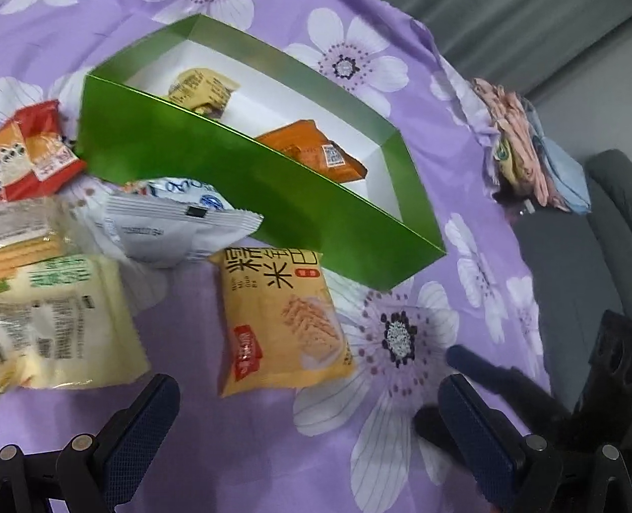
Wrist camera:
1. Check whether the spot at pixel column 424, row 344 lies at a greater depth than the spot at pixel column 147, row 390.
Yes.
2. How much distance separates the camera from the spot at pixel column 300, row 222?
7.8 inches.
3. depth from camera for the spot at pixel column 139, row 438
2.6 inches.
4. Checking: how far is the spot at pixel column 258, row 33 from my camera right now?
16.2 inches.
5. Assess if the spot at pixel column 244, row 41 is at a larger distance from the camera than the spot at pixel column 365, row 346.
Yes.
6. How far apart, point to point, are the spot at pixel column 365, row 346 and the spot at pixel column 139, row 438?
6.9 inches.
